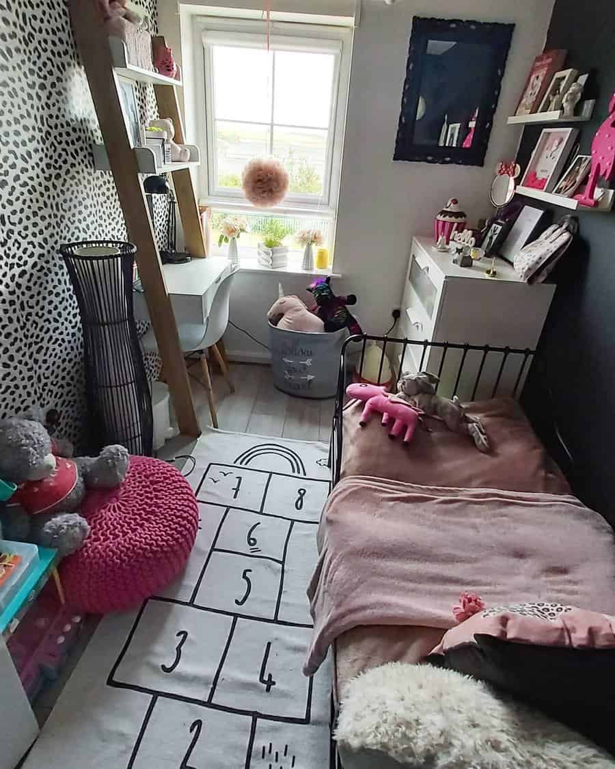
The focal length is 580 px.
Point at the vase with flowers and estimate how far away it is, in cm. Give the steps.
Pixel: (232, 234)
Endpoints: (231, 263), (234, 214)
Size in the image = √((234 − 231)² + (263 − 214)²) = 49 px
Physical size ≈ 24.2 cm
Distance from the camera = focal length × physical size ÷ size in the image = 580 × 24.2 ÷ 49 = 286.4 cm
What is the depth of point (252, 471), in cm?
226.4
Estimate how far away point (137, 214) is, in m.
2.02
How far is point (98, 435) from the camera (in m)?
2.10
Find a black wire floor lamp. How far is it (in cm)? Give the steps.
Pixel: (111, 344)
Endpoints: (96, 240), (130, 453)
Size in the image = √((130 − 96)² + (453 − 240)²) = 216 px
Physical size ≈ 73.3 cm
Distance from the camera = focal length × physical size ÷ size in the image = 580 × 73.3 ÷ 216 = 196.8 cm
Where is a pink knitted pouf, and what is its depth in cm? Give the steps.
Pixel: (132, 540)
Endpoints: (83, 610), (178, 472)
Size in the image = √((178 − 83)² + (610 − 472)²) = 168 px
Physical size ≈ 49.4 cm
Distance from the camera = focal length × physical size ÷ size in the image = 580 × 49.4 ÷ 168 = 170.5 cm
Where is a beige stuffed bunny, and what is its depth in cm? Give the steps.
Pixel: (441, 406)
Endpoints: (401, 376), (488, 443)
Size in the image = √((488 − 401)² + (443 − 376)²) = 110 px
Physical size ≈ 36.0 cm
Distance from the camera = focal length × physical size ÷ size in the image = 580 × 36.0 ÷ 110 = 189.8 cm
